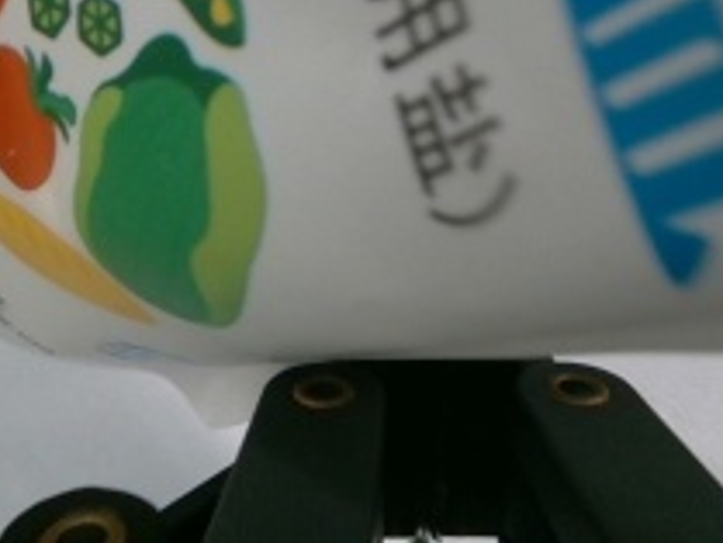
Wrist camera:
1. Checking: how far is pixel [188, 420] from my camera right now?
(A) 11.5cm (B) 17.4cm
(B) 17.4cm
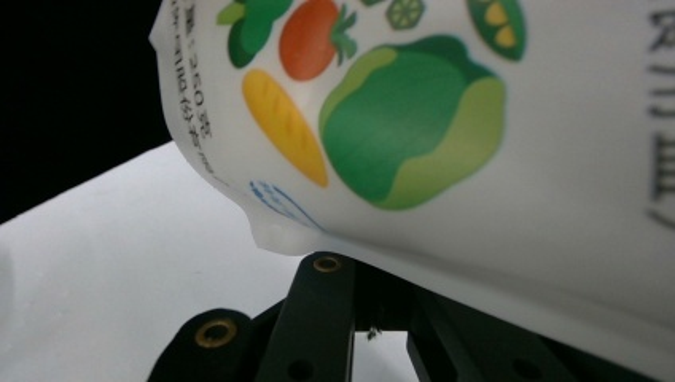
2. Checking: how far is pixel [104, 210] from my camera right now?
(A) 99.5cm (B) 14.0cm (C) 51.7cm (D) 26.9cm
(D) 26.9cm
